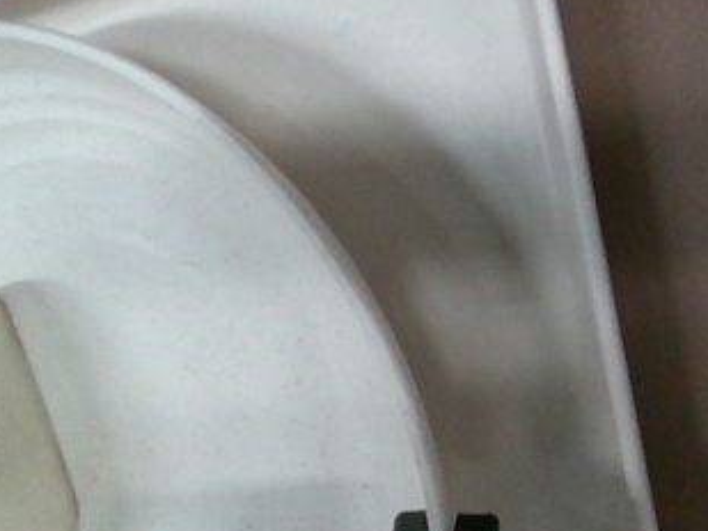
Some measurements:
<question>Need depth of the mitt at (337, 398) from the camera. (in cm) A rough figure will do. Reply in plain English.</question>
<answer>I can't find the mitt in this picture.</answer>
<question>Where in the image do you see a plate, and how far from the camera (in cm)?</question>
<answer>(202, 273), 18 cm</answer>
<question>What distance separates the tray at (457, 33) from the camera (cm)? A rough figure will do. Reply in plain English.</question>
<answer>The z-distance from the camera to the tray at (457, 33) is 16 cm.</answer>
